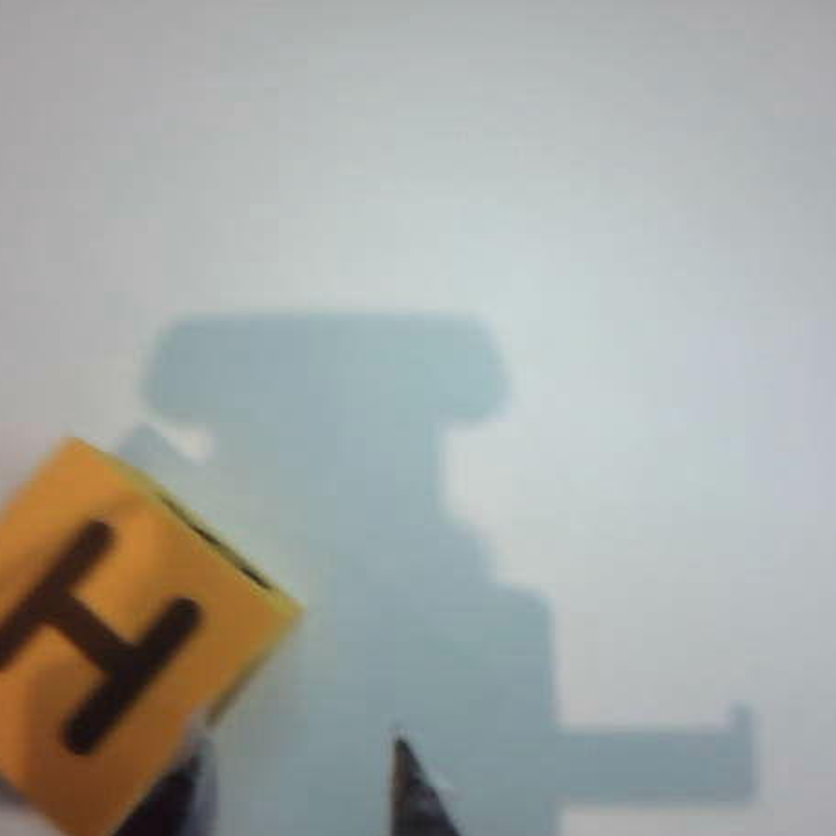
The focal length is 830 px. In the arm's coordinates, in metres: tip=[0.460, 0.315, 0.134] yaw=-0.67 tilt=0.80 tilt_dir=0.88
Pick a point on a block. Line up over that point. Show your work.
Block: at (97, 620)
Where the gripper would land: (331, 702)
Offset right in the image: about -0.039 m
Offset up in the image: about 0.016 m
Image right, in the arm's axes = (cos(yaw), sin(yaw)) = (cos(-0.67), sin(-0.67)) = (0.784, -0.621)
Image up, in the arm's axes = (-sin(yaw), cos(yaw)) = (0.621, 0.784)
Move = offset right * image right + offset up * image up = -0.039 * (0.784, -0.621) + 0.016 * (0.621, 0.784) = (-0.021, 0.037) m
Target = tip + move = (0.460, 0.315) + (-0.021, 0.037) = (0.439, 0.352) m
Length of the move = sqrt((-0.021)^2 + 0.037^2) = 0.043 m
Lined up before moving (within 0.02 m)? 0.043 >= 0.02, so no
